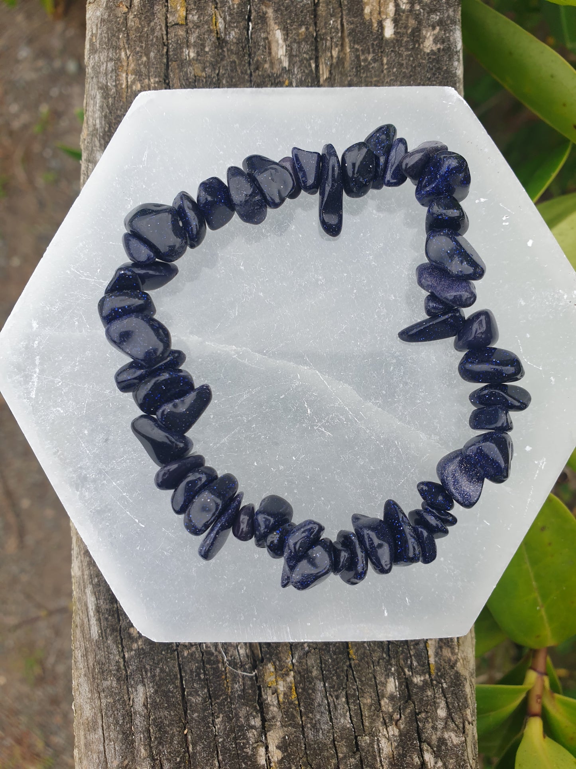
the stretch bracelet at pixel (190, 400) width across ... 7cm
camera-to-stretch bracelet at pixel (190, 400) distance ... 13cm
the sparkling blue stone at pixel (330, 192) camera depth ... 13cm
